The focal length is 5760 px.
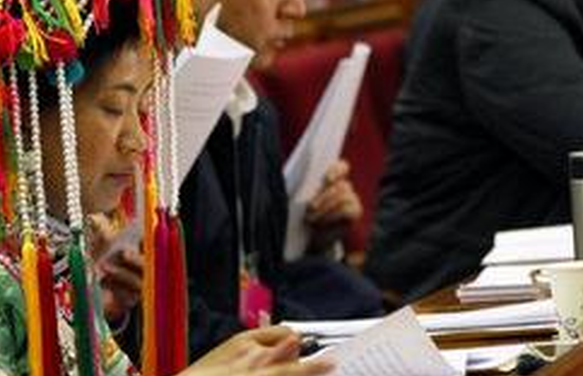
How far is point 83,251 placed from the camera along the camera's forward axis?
541cm

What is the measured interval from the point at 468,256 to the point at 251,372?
431 centimetres

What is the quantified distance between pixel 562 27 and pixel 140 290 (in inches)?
85.8

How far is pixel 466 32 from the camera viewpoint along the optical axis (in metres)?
8.44

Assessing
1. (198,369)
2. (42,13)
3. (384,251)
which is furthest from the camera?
(384,251)

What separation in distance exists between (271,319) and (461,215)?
95 cm

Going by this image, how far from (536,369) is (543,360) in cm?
7

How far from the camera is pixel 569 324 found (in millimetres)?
5652

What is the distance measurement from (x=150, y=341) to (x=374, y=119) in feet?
14.9

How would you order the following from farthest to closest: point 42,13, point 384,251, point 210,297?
point 384,251
point 210,297
point 42,13

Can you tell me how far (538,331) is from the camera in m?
6.02

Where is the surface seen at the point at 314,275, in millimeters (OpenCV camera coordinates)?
(33, 126, 8240)

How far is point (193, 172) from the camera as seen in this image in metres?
7.43

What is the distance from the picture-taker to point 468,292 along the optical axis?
21.7ft

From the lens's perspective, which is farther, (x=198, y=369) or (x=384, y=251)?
(x=384, y=251)

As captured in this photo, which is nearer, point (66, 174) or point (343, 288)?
point (66, 174)

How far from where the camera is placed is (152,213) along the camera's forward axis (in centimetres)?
583

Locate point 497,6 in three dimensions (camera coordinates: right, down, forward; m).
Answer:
(0.30, -0.26, 8.37)

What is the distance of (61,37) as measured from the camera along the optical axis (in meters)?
5.33

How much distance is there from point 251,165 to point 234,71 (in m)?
0.76

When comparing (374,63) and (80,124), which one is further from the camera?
(374,63)

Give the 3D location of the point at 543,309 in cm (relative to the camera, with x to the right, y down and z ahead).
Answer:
(27, 13, 622)

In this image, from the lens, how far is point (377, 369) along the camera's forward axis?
17.2ft
